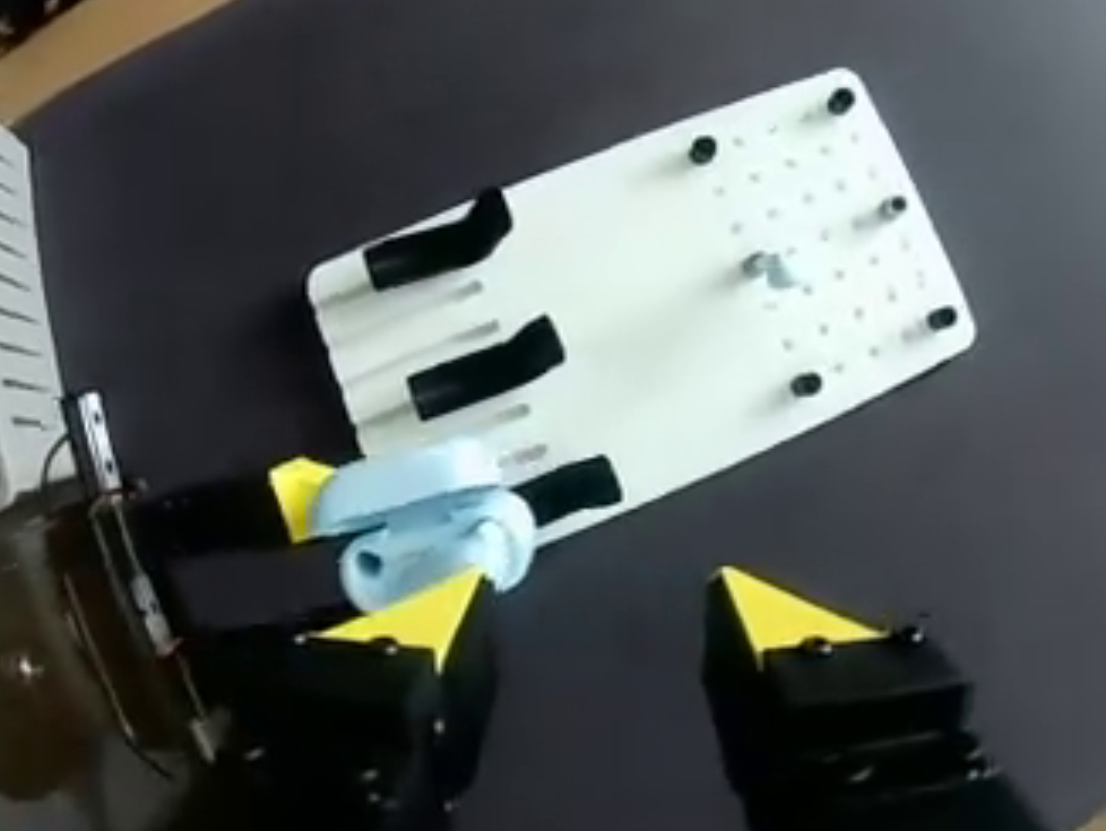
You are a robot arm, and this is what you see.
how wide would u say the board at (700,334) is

It's about 15.8 cm across.

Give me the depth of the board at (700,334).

Depth: 32.8 cm.

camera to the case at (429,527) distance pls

Looks like 16.7 cm.

